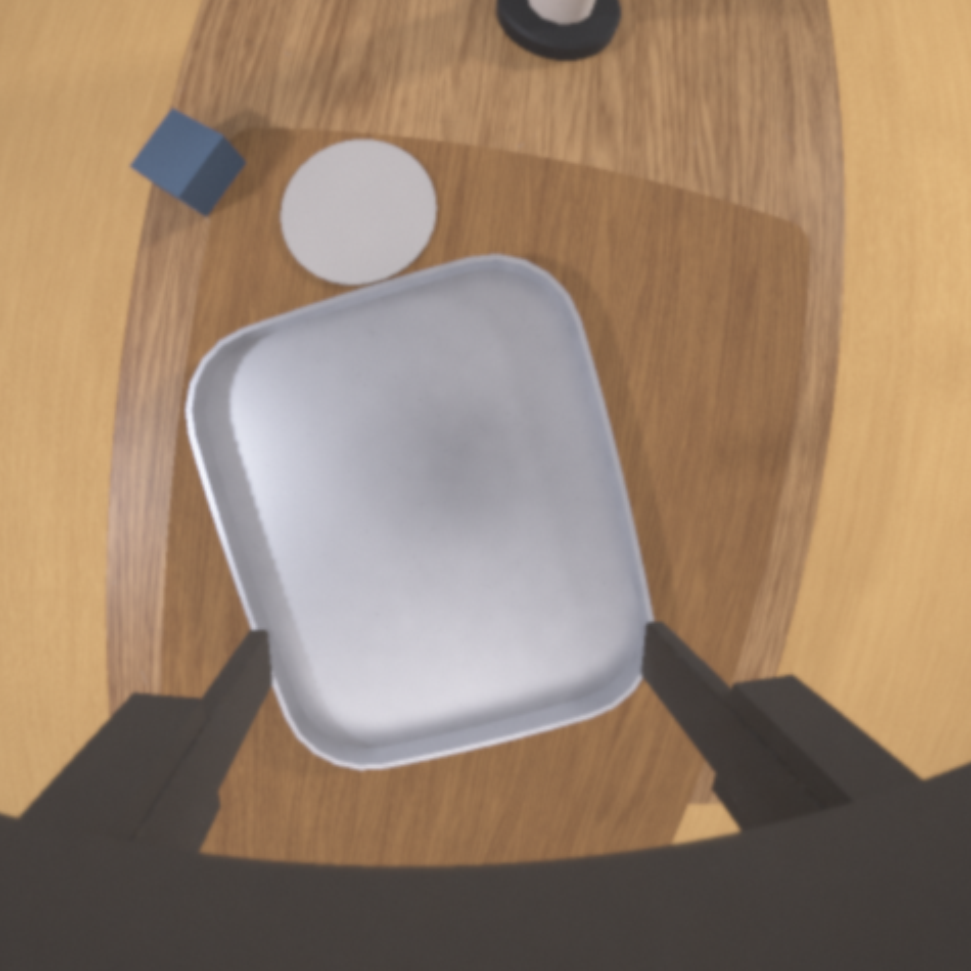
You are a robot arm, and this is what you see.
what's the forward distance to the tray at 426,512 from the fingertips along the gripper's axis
approx. 23.1 cm
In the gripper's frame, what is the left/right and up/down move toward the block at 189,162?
left 15.6 cm; up 22.5 cm
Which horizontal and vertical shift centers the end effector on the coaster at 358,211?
left 5.2 cm; up 19.6 cm
